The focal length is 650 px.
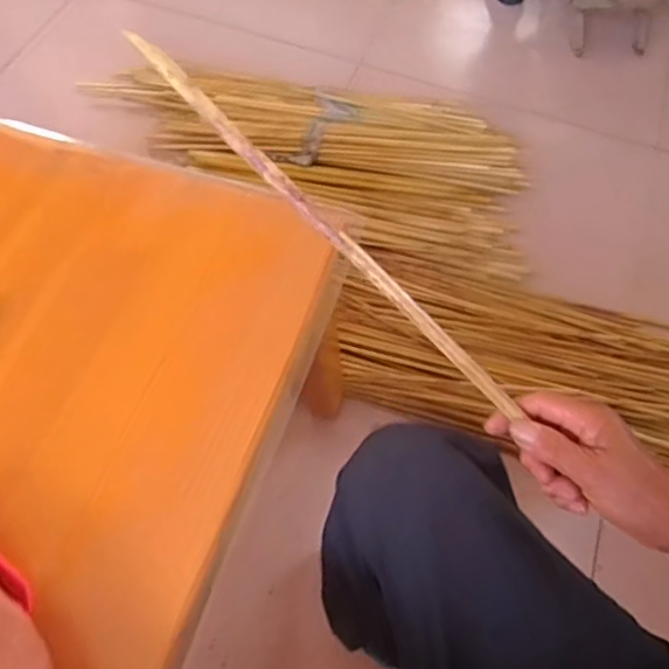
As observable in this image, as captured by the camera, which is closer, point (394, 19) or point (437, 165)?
point (437, 165)

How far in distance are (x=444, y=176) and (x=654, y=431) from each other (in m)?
0.511

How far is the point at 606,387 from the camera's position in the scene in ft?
2.868

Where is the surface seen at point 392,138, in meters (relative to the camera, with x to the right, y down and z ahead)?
(0.101, -0.334, 1.071)

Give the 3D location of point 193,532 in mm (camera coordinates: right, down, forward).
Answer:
(-89, 128, 465)

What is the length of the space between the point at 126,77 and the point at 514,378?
82.2 cm

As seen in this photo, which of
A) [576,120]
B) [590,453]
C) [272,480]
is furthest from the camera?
[576,120]

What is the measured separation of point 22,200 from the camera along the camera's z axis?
22.40 inches

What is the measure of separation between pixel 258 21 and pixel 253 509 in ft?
3.098

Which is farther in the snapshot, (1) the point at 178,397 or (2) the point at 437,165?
(2) the point at 437,165

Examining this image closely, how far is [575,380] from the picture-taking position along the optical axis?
87.9 centimetres

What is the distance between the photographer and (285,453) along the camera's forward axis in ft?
2.938

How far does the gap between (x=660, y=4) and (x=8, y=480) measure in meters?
1.204

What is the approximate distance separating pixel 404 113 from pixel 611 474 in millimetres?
847

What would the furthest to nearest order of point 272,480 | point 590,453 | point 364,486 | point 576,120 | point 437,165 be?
1. point 576,120
2. point 437,165
3. point 272,480
4. point 364,486
5. point 590,453

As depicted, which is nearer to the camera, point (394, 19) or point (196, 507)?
point (196, 507)

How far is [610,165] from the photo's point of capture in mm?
1171

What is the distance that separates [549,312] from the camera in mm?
939

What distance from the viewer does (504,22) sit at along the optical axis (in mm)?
1243

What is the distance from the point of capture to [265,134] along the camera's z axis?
3.498ft

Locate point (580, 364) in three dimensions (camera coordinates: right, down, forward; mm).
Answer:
(350, 43, 889)

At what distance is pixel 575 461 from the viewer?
0.382m

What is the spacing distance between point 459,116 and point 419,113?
0.070 meters
